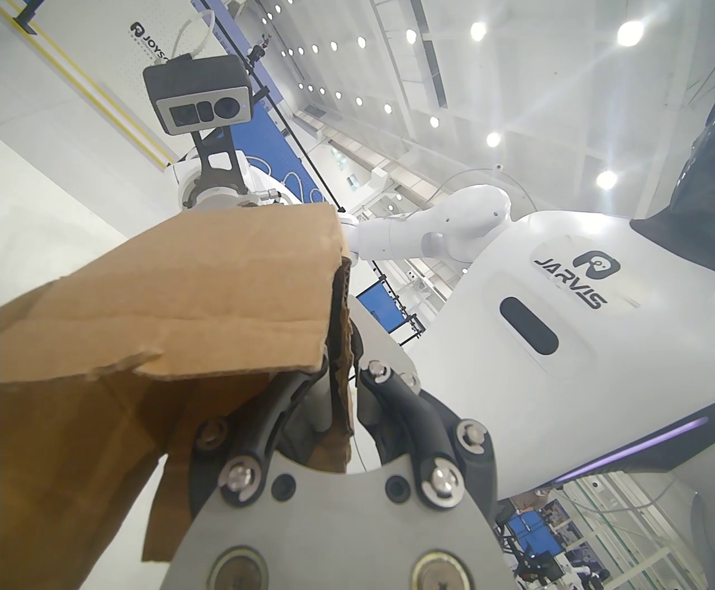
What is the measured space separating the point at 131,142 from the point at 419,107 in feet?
16.89

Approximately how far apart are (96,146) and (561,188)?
5.77 metres

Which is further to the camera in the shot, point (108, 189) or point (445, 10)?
point (445, 10)

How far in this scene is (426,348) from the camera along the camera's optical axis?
0.38 meters

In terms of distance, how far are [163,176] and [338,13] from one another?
219.12 inches

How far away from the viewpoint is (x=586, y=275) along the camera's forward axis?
226 millimetres

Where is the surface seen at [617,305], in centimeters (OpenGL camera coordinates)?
(22.4, -0.5, -20.3)

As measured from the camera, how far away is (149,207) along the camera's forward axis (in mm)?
1842

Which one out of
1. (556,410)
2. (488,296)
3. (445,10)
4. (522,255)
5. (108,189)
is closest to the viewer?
(556,410)

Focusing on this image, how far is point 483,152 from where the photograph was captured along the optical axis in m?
4.81

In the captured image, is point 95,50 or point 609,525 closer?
point 95,50

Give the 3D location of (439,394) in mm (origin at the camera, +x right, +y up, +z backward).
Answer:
(120, -116, -324)

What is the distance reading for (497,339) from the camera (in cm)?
28.2

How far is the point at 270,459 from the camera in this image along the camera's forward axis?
0.06 m

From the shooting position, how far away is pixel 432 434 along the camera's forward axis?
0.07 meters

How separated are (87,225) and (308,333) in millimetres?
585

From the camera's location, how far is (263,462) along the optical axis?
6.1cm

